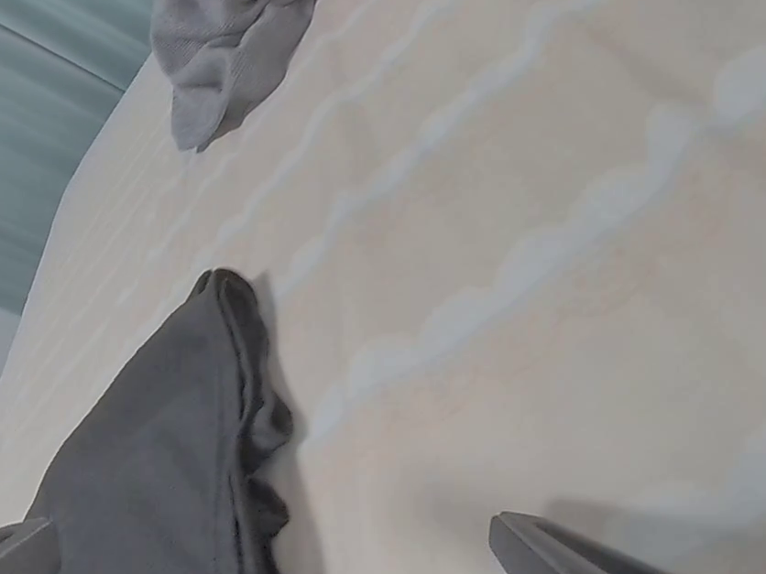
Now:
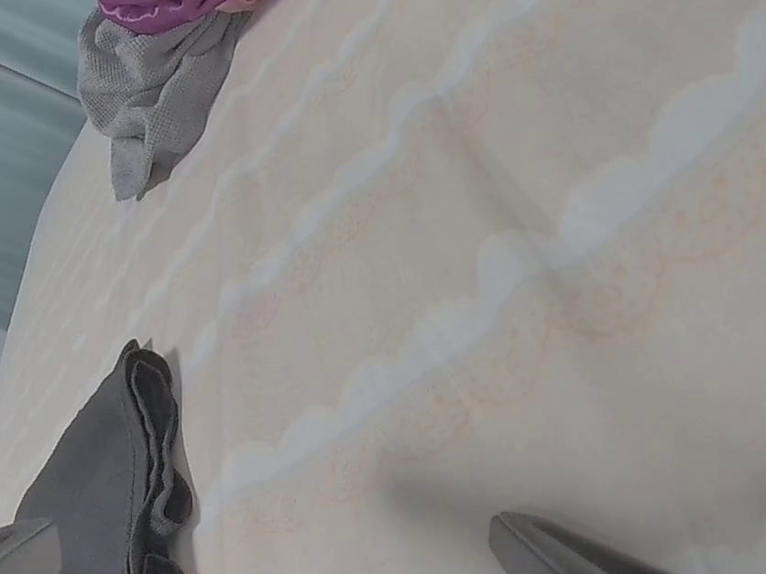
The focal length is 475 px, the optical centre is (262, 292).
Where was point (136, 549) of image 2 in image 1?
[237, 468]
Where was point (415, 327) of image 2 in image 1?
[583, 195]
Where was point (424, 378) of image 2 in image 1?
[602, 237]
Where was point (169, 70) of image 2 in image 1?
[251, 16]
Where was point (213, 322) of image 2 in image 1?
[317, 237]
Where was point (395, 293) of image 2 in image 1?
[554, 171]
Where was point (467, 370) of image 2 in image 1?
[648, 222]
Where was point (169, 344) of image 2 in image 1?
[256, 270]
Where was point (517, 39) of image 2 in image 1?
out of view
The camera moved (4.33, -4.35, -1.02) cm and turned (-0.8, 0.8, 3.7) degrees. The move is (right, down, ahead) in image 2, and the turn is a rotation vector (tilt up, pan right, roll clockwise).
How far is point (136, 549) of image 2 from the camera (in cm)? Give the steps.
In image 1: (237, 468)
Lens distortion: too large to triangulate
Estimated depth ≈ 17.9 cm
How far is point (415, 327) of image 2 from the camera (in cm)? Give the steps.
In image 1: (583, 195)
Lens distortion: too large to triangulate
Estimated depth ≈ 12.6 cm
